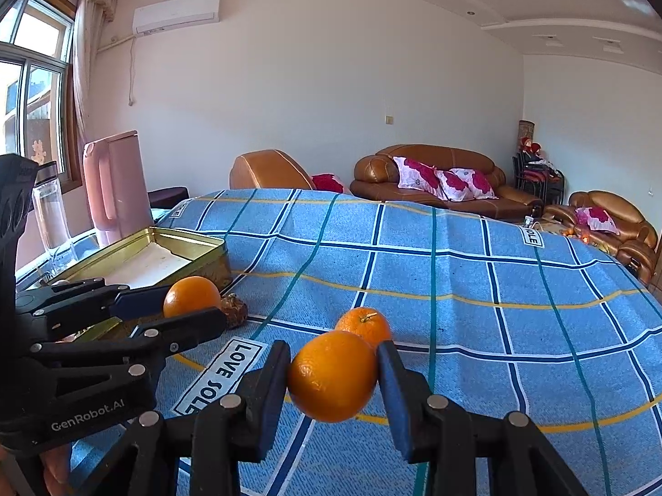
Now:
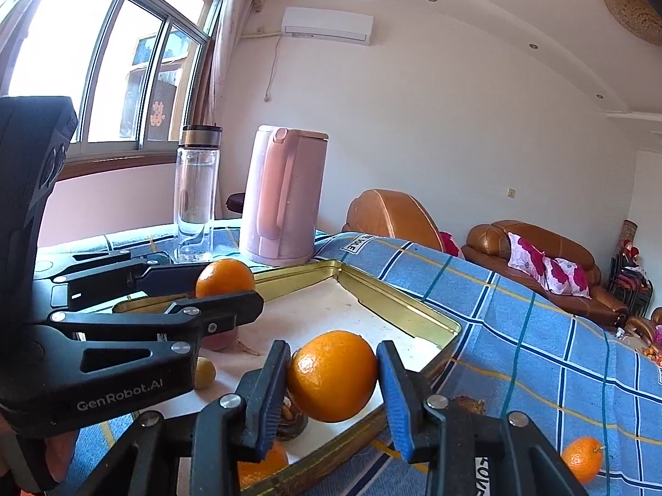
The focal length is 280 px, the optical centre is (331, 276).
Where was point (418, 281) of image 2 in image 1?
[225, 220]
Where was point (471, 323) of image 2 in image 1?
[268, 239]
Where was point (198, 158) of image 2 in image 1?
[46, 190]
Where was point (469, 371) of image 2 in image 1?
[256, 278]
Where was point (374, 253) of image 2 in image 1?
[193, 211]
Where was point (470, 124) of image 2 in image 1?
[333, 67]
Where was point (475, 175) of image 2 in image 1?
[347, 112]
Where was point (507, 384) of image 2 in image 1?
[289, 280]
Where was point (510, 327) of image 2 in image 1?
[309, 230]
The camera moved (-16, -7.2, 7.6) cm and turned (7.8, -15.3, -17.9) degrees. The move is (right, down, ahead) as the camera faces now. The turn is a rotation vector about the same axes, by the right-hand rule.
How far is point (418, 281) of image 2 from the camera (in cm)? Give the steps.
Same point in image 1: (225, 220)
Lens distortion: too large to triangulate
Estimated depth ≈ 40.5 cm
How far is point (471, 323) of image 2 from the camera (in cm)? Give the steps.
Same point in image 1: (268, 239)
Lens distortion: too large to triangulate
Estimated depth ≈ 33.6 cm
